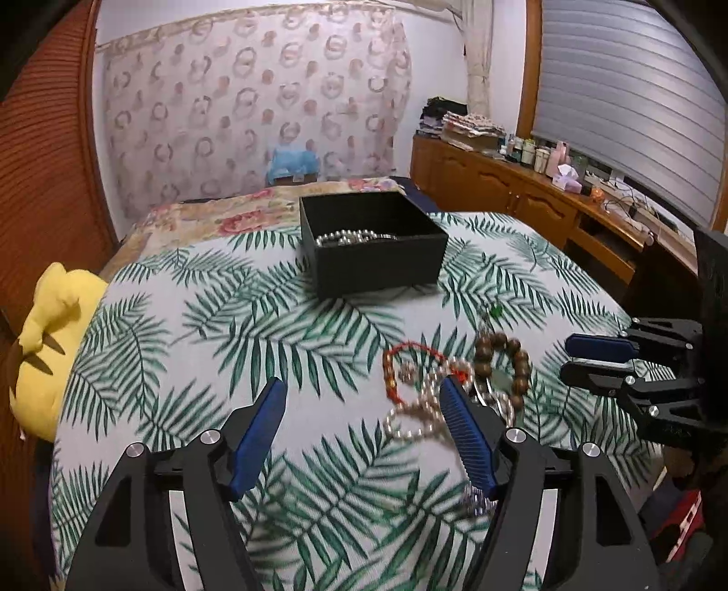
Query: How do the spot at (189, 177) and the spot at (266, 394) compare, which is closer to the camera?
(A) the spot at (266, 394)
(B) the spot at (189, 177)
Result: (A) the spot at (266, 394)
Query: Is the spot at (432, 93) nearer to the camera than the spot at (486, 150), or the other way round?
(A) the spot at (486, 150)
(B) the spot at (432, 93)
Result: (A) the spot at (486, 150)
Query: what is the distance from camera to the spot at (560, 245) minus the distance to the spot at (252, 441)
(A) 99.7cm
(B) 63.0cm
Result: (A) 99.7cm
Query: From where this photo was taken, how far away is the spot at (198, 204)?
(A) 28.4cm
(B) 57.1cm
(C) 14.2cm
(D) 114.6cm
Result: (D) 114.6cm
